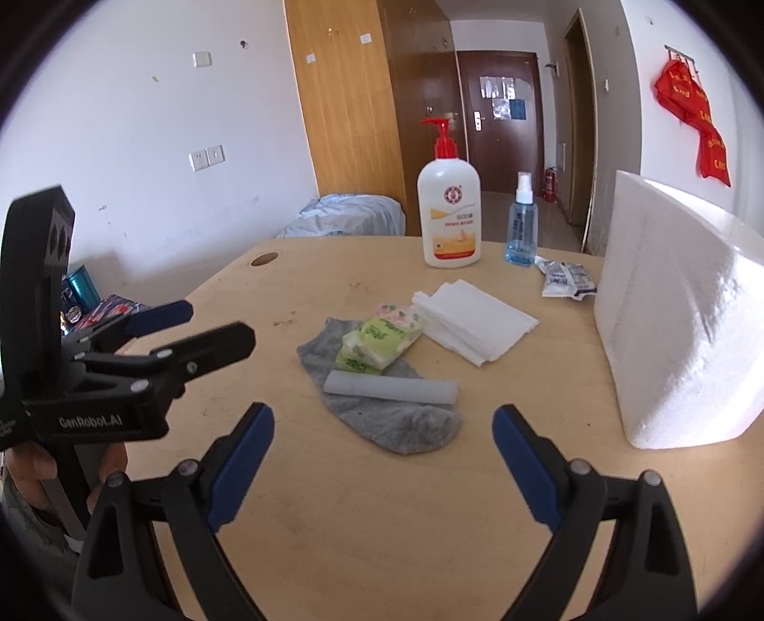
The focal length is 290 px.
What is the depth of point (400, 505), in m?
0.159
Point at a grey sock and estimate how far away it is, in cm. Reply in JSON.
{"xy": [404, 428], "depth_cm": 18.8}
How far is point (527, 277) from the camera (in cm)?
34.4
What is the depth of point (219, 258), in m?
1.159
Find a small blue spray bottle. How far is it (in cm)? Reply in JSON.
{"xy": [524, 212], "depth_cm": 32.5}
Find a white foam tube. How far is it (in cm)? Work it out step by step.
Pixel: (340, 382)
Endpoints: (325, 381), (456, 394)
Span in pixels = sqrt((456 - 325)^2 + (394 - 381)^2) = 132 px
Actual span ≈ 10.5 cm
Distance = focal length * actual span / span in pixels = 290 * 10.5 / 132 = 23.1 cm
